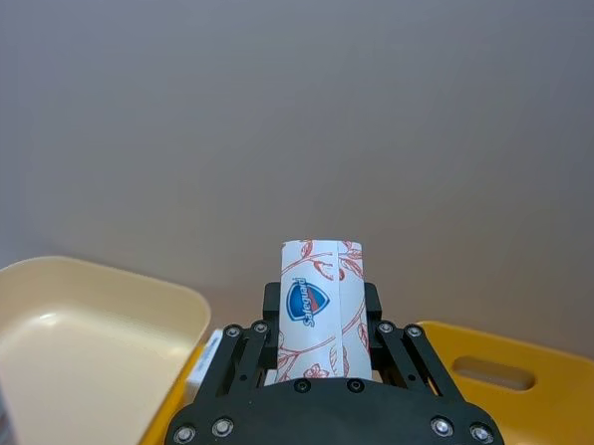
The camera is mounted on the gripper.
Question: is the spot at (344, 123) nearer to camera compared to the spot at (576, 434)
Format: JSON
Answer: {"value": true}

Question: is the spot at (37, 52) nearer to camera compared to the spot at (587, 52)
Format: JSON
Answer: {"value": false}

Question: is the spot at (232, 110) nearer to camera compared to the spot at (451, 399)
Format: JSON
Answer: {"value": false}

